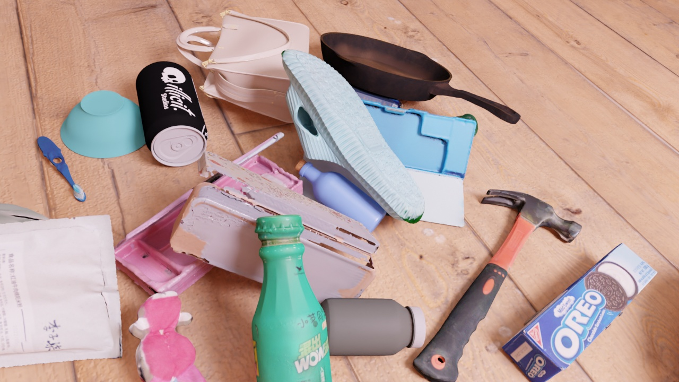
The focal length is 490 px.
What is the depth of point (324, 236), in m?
0.477
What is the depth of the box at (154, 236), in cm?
56.8
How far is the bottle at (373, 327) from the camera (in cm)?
51.9
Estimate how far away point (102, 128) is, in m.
0.650
